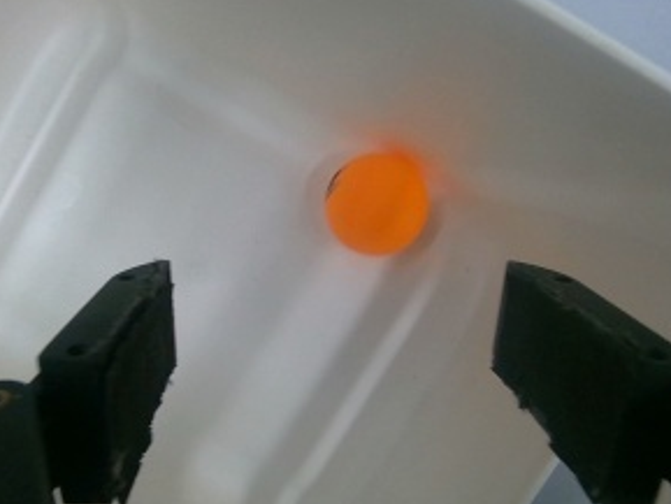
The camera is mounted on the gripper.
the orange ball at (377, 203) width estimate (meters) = 0.041
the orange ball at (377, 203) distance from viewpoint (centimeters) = 20.2
